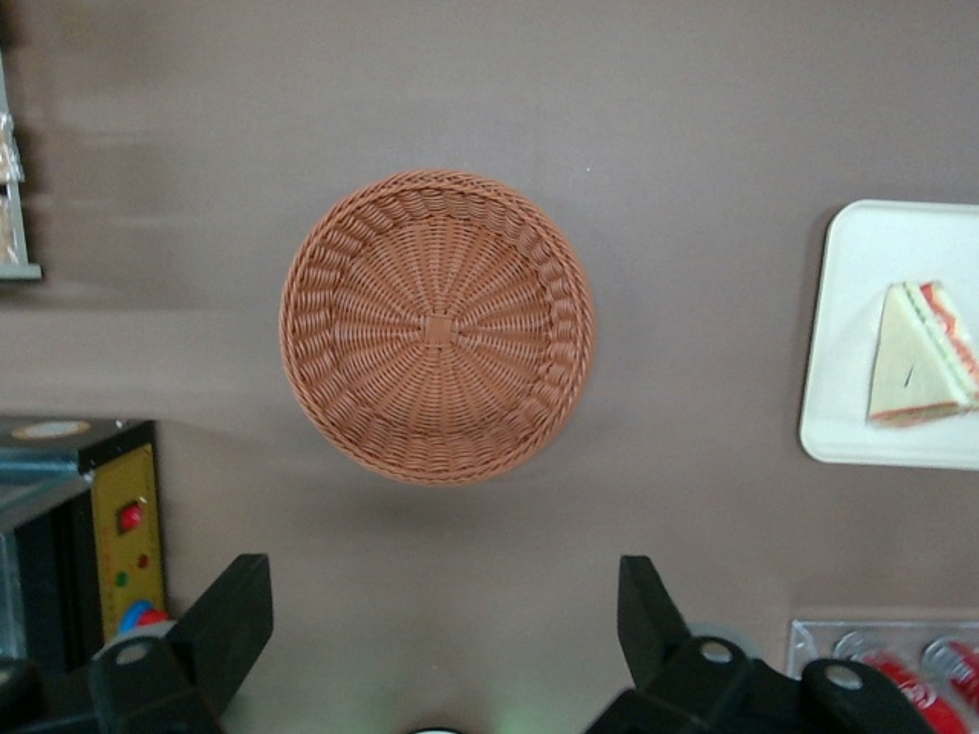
**What lateral correction lines the TCP up with the round reddish-brown wicker basket near (436, 321) (centimeters)? Digits only. Use signs: + is right.**
-4.2

**Seen from my wrist camera, is the round reddish-brown wicker basket near (436, 321) above or below my line, and how far (centimeters)? Digits only. Use signs: + is down.**
-3.3

**fingertips to the round reddish-brown wicker basket near (436, 321), forward component along the approach axis only (centimeters)? Digits only.**
43.8

